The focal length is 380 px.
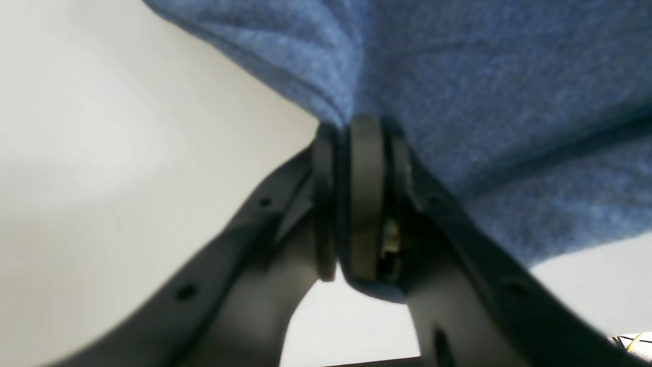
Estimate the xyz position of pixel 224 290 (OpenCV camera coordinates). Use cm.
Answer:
(-1.6, 1.7, 6.5)

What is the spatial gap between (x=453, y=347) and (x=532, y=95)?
0.104 meters

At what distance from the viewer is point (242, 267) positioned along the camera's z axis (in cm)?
7.0

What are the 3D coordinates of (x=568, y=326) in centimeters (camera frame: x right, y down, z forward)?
(3.5, 2.1, 5.4)

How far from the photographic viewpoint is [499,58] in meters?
0.136

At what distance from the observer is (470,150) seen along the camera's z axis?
145 mm

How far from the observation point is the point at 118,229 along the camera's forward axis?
22.8 centimetres

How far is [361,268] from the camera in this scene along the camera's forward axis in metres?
0.102

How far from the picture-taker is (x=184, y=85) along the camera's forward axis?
0.189 metres

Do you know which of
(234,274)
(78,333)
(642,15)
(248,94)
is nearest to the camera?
(234,274)

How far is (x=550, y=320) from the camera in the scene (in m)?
0.055

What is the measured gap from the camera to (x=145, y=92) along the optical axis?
197mm

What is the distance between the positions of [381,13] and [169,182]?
0.449 ft

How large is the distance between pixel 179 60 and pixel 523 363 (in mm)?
186

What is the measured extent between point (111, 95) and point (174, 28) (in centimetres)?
5.3

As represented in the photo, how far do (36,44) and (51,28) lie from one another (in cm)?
1.5

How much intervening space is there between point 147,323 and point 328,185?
4.7cm

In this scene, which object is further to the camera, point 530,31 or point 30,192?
point 30,192

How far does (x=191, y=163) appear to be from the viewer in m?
0.201

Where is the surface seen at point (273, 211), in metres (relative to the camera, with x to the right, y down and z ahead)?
(-0.011, 0.006, 0.085)

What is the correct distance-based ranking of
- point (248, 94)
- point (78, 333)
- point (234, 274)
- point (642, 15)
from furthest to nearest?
point (78, 333) → point (248, 94) → point (642, 15) → point (234, 274)

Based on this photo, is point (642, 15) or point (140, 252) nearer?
point (642, 15)
